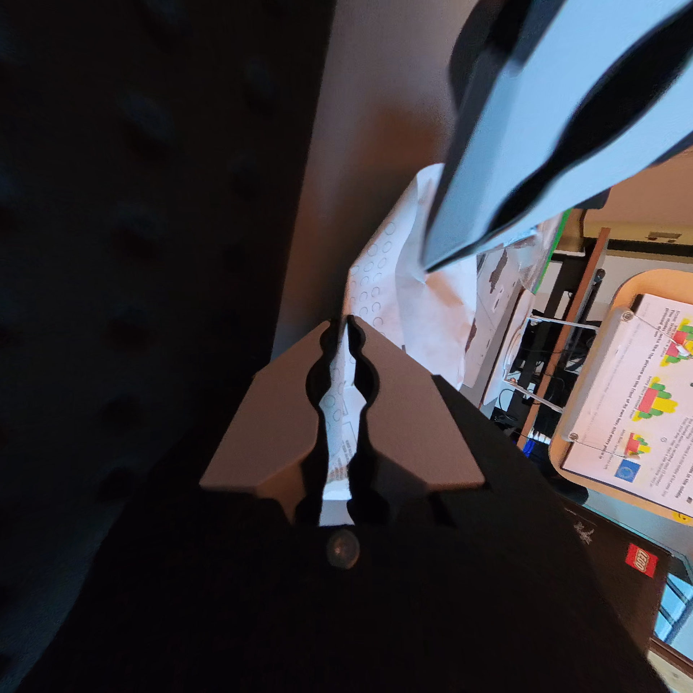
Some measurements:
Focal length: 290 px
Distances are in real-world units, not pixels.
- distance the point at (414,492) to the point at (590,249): 78in
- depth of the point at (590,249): 59in
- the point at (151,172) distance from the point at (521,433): 72in
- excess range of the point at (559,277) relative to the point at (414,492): 57in
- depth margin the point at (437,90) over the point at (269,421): 3in
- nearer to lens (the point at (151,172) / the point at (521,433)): The point at (151,172)
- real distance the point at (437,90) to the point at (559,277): 68in
